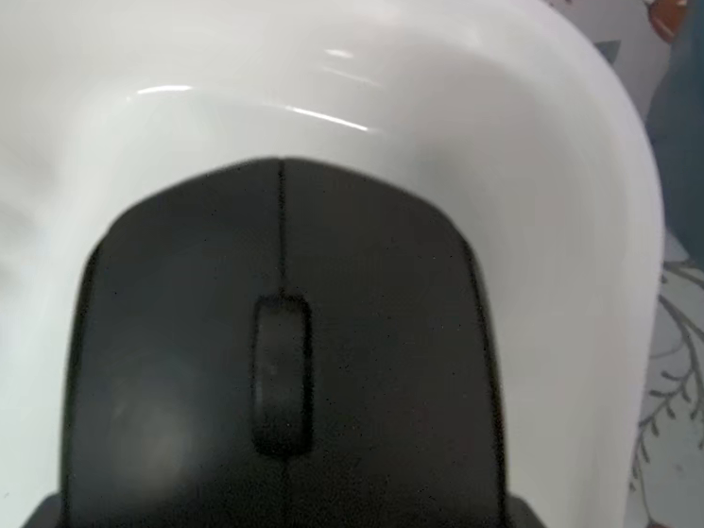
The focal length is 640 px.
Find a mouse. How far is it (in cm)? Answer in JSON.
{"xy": [283, 492], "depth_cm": 7.9}
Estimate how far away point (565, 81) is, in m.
0.132
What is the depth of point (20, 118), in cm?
18.0
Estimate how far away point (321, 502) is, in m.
0.079
